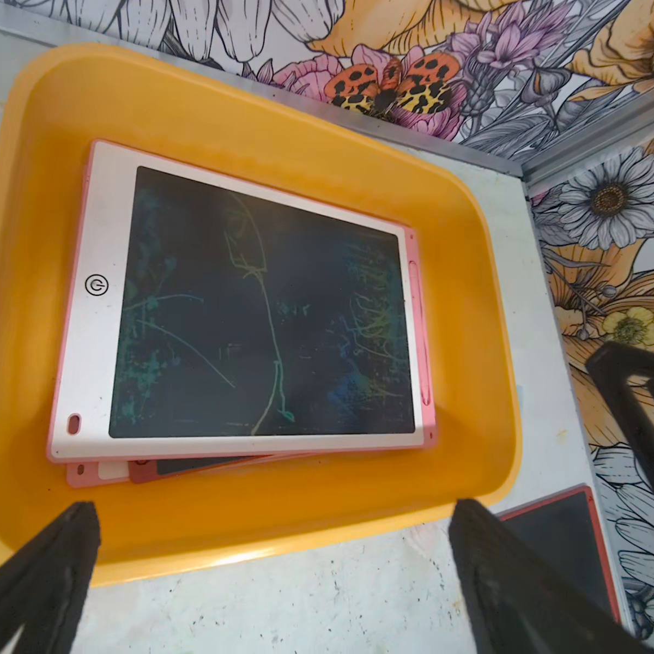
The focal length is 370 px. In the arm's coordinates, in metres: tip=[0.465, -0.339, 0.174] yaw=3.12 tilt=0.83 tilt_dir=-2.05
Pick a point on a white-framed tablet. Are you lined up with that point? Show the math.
White-framed tablet: at (244, 323)
Spot straight below the gripper: (173, 463)
Error right in the image ≈ 0.042 m
Error up in the image ≈ 0.085 m
Image right, in the arm's axes = (cos(yaw), sin(yaw)) = (cos(3.12), sin(3.12)) = (-1.000, 0.022)
Image up, in the arm's axes = (-sin(yaw), cos(yaw)) = (-0.022, -1.000)
Move = error right * image right + error up * image up = 0.042 * (-1.000, 0.022) + 0.085 * (-0.022, -1.000) = (-0.044, -0.084) m
Target = tip + move = (0.465, -0.339) + (-0.044, -0.084) = (0.421, -0.423) m
Length of the move = sqrt((-0.044)^2 + (-0.084)^2) = 0.095 m
Lined up (within 0.02 m)? 0.095 >= 0.02, so no
